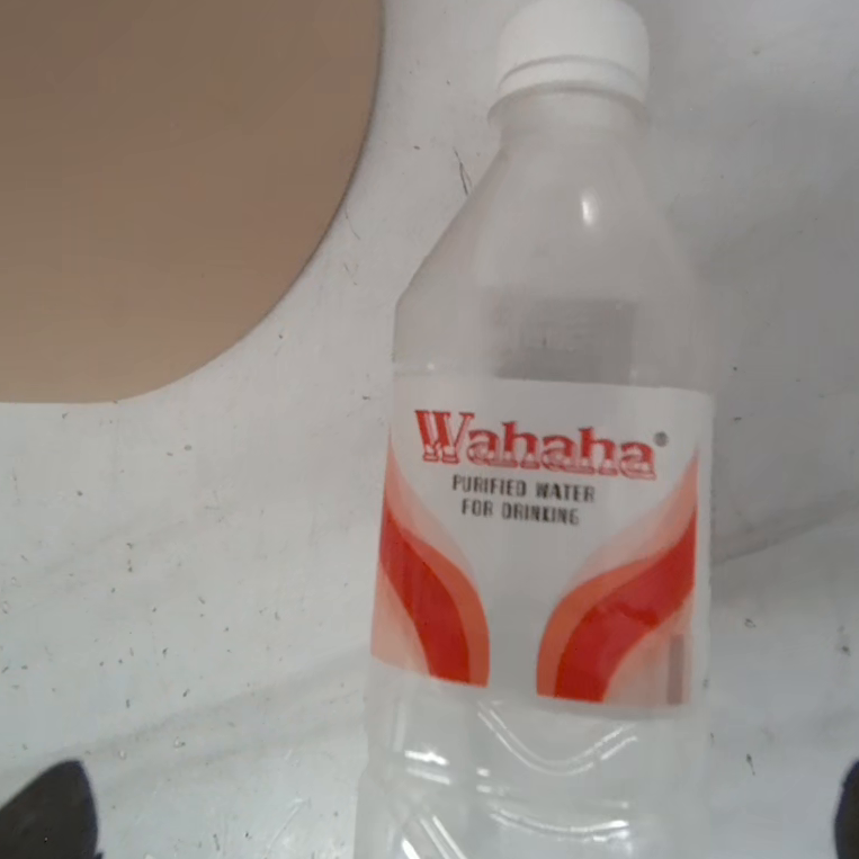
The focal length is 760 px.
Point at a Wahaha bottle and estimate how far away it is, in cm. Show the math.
Pixel: (543, 510)
Edges: (383, 517), (709, 526)
Apparent size = √((709 − 383)² + (526 − 517)²) = 326 px
True size ≈ 5.5 cm
Depth = focal length × true size ÷ apparent size = 760 × 5.5 ÷ 326 = 12.8 cm
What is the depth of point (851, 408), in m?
0.163
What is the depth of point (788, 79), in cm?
17.5
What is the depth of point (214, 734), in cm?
20.7
